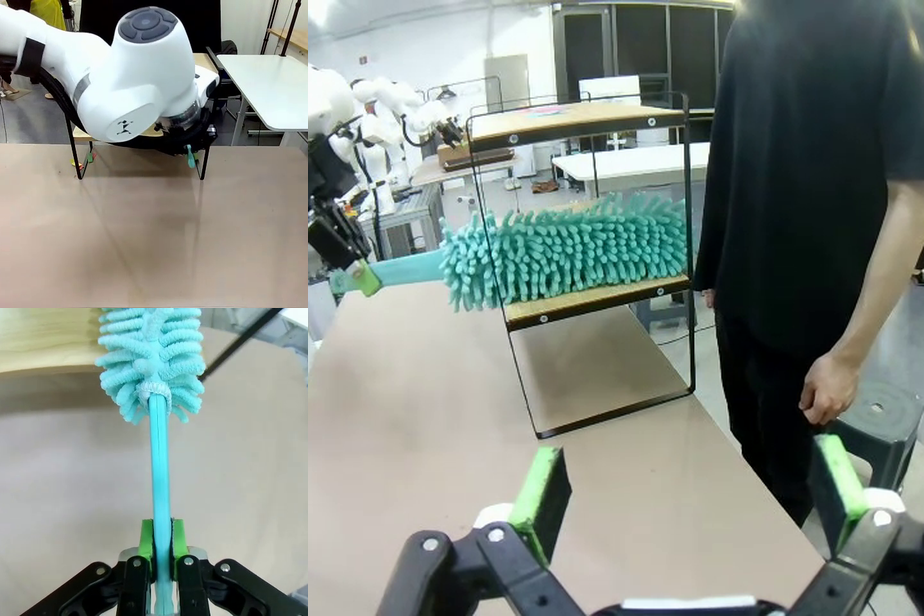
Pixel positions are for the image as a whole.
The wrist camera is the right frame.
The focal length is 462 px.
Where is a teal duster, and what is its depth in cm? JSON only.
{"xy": [570, 249], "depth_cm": 47.9}
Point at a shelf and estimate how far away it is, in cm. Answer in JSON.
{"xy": [598, 298], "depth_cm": 47.8}
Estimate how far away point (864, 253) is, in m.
0.558
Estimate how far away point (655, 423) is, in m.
0.543
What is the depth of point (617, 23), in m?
6.621
